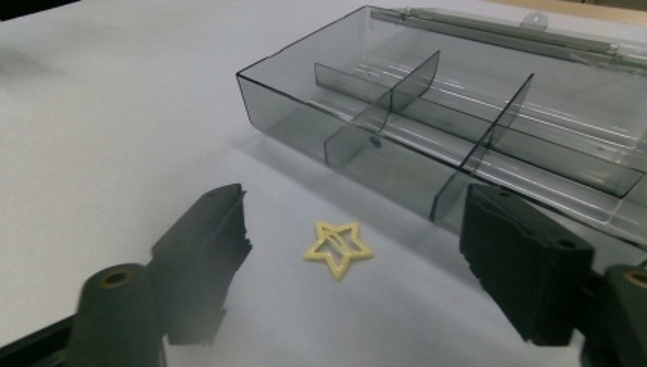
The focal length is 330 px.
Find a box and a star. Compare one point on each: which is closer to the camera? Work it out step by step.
Box: pixel (458, 130), depth ~ 17.8 cm
Star: pixel (339, 246), depth ~ 14.9 cm
Depths: 14.9 < 17.8
Answer: star
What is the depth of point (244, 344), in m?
0.124
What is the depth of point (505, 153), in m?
0.167
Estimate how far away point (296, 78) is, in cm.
21.3
